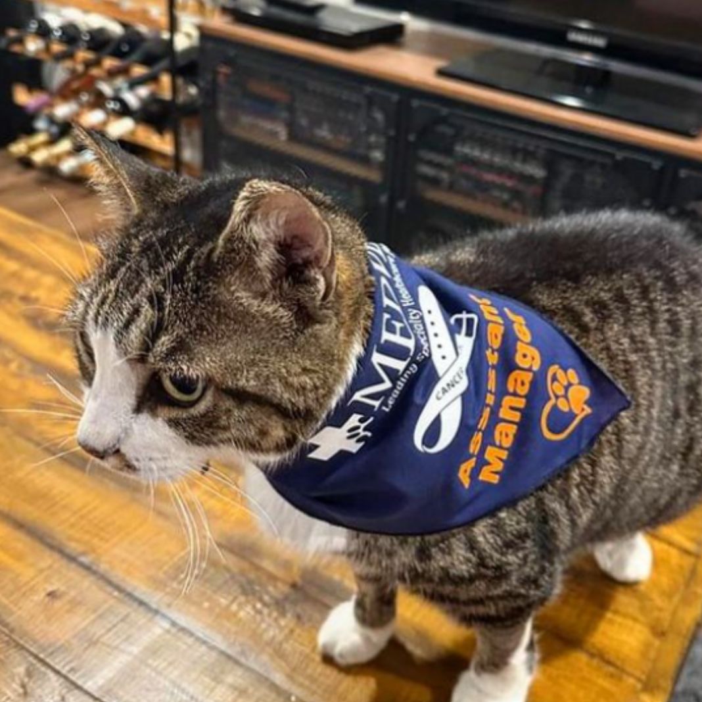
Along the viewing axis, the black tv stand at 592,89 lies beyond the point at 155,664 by 0.65 metres.
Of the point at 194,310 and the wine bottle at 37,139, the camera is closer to the point at 194,310.
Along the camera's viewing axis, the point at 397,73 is 1.84 metres out.
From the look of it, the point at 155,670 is 1.16 metres from the camera.
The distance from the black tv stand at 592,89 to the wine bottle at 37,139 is 1.06 metres.
